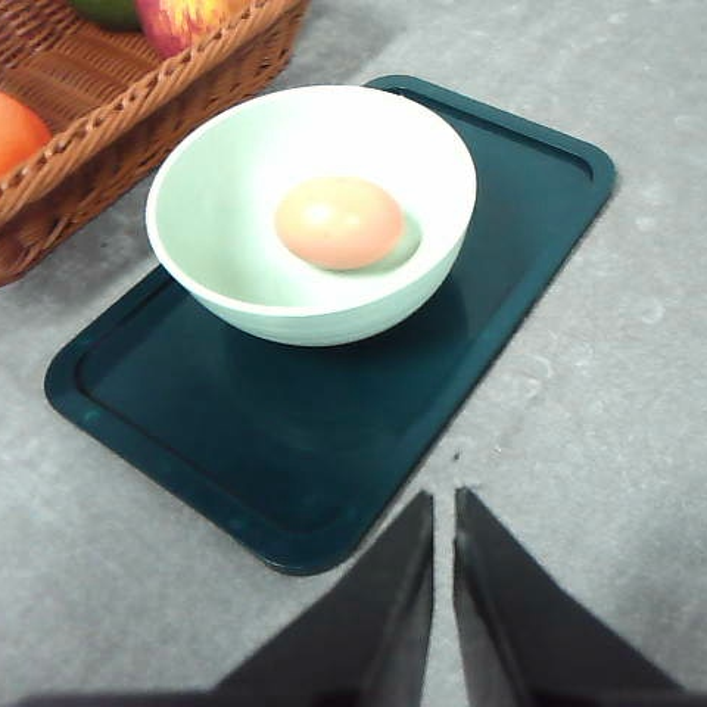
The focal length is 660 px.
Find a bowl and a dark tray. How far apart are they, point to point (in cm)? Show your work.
Bowl: at (218, 187), depth ≈ 29.4 cm
Dark tray: at (290, 442), depth ≈ 27.5 cm
Difference across the image ≈ 11.5 cm
Depth difference = 29.4 − 27.5 = 1.9 cm
Total distance = √(difference across the image² + depth difference²) = √(11.5² + 1.9²) = 11.7 cm
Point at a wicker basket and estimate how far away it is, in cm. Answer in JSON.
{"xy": [117, 106], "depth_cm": 30.2}
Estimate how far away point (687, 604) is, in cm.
24.1
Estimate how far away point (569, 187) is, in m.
0.352
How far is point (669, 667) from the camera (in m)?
0.230
